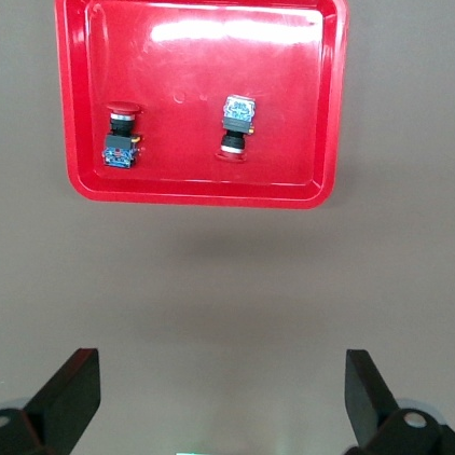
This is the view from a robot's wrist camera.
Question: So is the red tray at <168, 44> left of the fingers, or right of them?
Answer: Left.

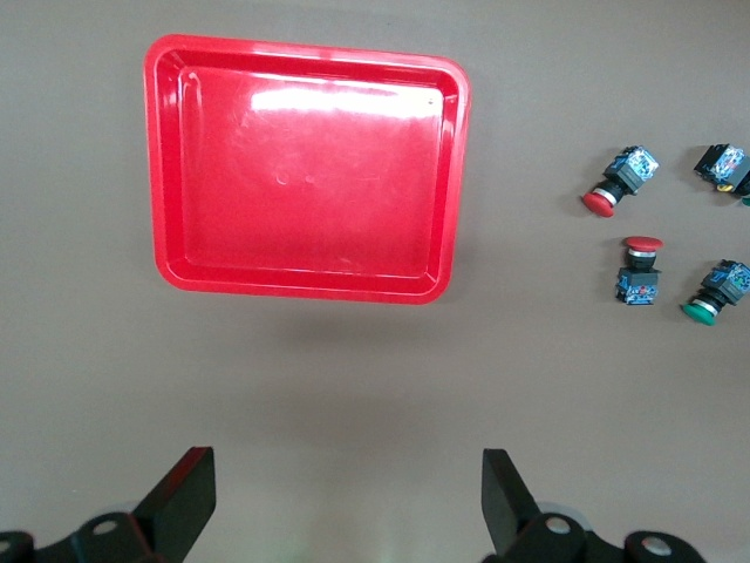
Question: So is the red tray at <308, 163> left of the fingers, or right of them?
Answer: Left.

